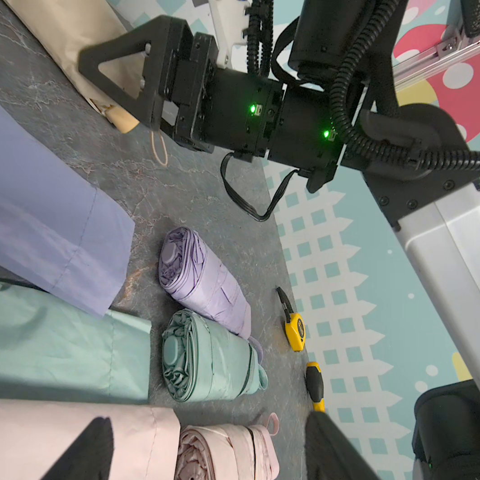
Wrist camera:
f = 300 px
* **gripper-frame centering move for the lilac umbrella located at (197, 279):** left: 1 centimetre, down: 6 centimetres
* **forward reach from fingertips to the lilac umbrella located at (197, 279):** 19 centimetres
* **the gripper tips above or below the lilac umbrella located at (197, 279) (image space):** below
